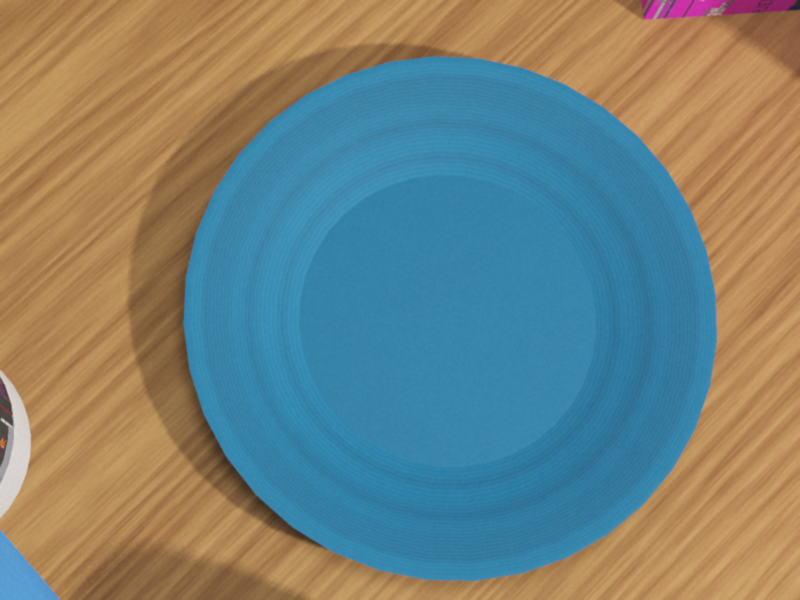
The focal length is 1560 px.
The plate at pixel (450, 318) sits 65.7 cm from the camera.
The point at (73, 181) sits 66.2 cm from the camera.
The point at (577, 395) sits 65.3 cm from the camera.
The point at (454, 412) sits 64.8 cm from the camera.
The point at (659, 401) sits 64.3 cm from the camera.
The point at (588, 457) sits 64.1 cm from the camera.
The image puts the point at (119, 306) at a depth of 65.2 cm.
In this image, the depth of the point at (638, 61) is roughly 69.2 cm.
